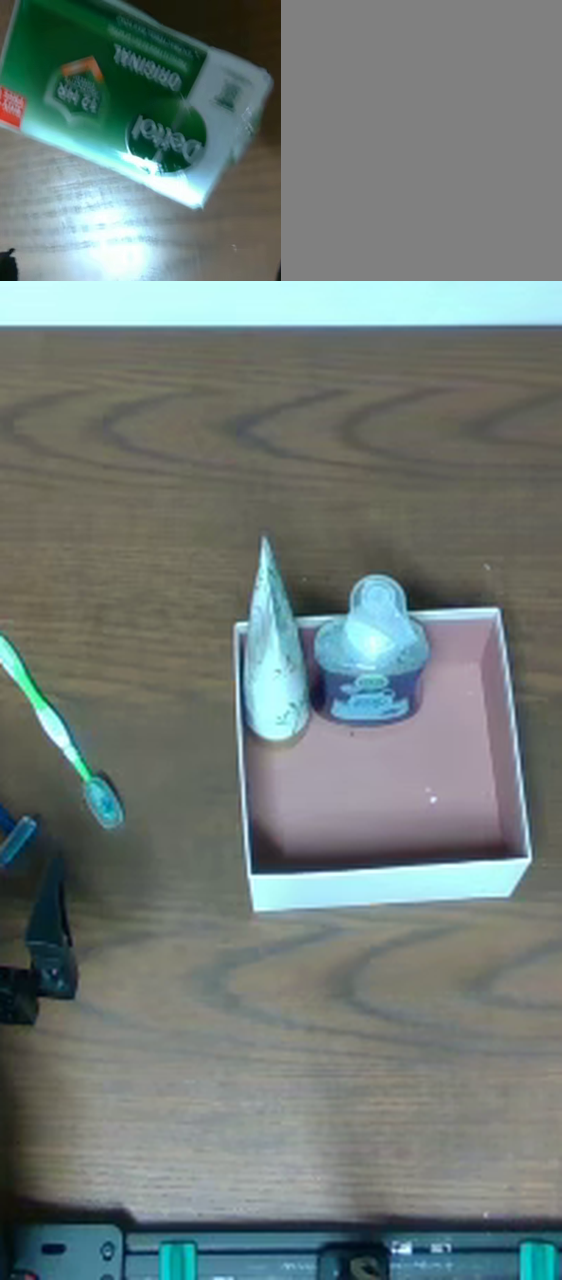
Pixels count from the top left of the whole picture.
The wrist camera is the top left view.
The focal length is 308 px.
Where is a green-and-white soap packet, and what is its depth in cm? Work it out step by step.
Location: (128, 98)
Edges: (6, 40), (248, 143)
Size in pixels = sqrt((248 - 6)**2 + (143 - 40)**2) = 263 px
True size ~ 8.7 cm
Depth = focal length * true size / size in pixels = 308 * 8.7 / 263 = 10.2 cm
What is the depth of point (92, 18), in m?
0.094
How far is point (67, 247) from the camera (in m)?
0.155
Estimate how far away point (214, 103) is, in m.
0.100
